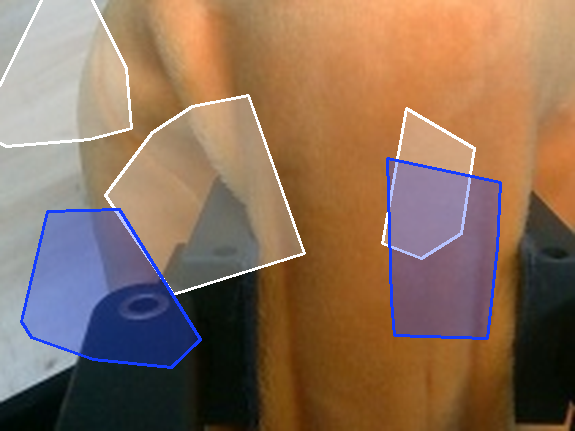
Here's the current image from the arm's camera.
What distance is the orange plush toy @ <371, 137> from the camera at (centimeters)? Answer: 7.5
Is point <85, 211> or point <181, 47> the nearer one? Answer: point <181, 47>
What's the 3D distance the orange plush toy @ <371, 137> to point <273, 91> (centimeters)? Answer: 1.4
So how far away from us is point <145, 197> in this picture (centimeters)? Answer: 10.7
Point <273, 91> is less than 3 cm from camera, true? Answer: no
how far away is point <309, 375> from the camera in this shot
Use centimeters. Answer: 8.3
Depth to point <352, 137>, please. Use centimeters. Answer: 7.5
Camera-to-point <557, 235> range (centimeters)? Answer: 8.2
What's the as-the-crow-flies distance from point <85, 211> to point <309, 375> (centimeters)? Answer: 19.8
